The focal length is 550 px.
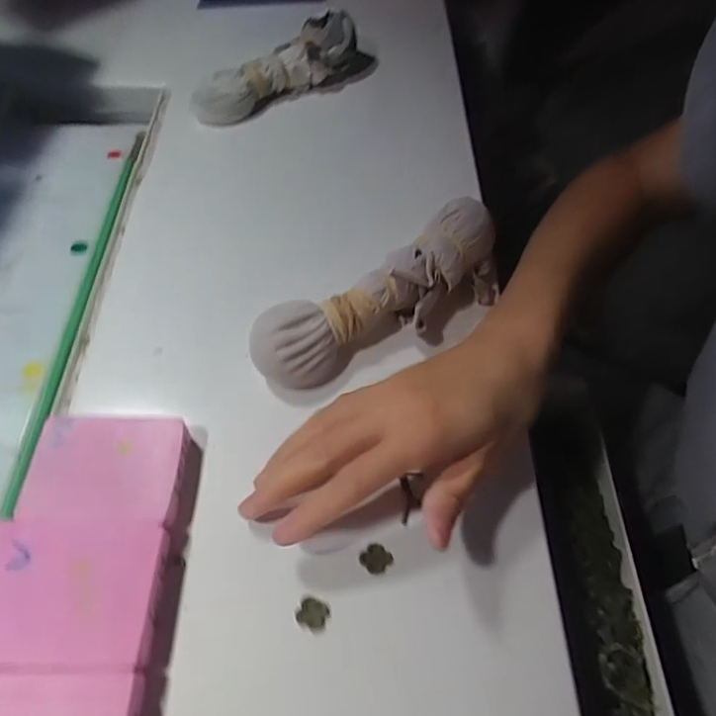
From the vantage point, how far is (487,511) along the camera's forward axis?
0.923 ft

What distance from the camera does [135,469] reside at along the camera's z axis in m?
0.268

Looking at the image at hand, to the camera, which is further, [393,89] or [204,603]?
[393,89]

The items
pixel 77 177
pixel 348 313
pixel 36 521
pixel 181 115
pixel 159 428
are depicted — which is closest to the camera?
pixel 36 521

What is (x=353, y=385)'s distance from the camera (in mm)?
326

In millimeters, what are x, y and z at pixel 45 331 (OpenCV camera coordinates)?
(-183, -15, 324)

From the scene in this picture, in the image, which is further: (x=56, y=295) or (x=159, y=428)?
(x=56, y=295)

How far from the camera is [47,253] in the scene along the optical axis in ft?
1.173

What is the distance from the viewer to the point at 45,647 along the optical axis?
22.3 cm

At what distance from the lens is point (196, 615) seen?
0.820 ft

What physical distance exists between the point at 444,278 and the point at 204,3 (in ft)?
1.282

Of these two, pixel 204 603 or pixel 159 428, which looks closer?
pixel 204 603

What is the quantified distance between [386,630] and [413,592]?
0.021 metres

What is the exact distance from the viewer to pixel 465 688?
24.4 cm

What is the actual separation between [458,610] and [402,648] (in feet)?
0.102

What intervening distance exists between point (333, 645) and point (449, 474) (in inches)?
3.65

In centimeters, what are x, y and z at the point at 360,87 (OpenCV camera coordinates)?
(0.2, -23.9, 48.9)

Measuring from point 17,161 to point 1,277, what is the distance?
0.363 ft

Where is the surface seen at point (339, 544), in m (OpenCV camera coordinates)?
(-0.009, 0.092, 0.272)

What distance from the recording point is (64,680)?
21.8 cm

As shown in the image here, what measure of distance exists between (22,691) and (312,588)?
0.119m

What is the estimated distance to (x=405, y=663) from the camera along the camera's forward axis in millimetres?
248

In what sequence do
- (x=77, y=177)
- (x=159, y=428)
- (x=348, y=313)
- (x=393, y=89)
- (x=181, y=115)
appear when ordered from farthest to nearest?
1. (x=393, y=89)
2. (x=181, y=115)
3. (x=77, y=177)
4. (x=348, y=313)
5. (x=159, y=428)
